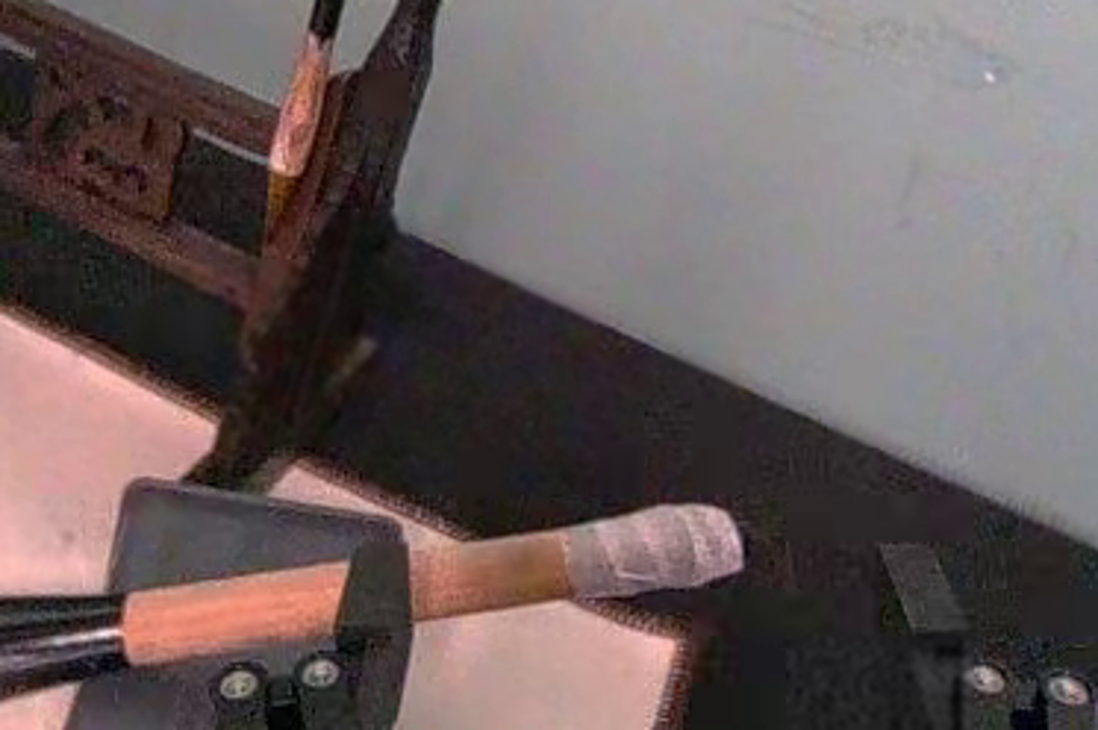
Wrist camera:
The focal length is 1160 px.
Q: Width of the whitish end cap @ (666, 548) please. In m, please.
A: 0.014m
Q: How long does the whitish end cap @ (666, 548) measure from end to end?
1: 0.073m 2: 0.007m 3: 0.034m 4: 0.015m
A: 3
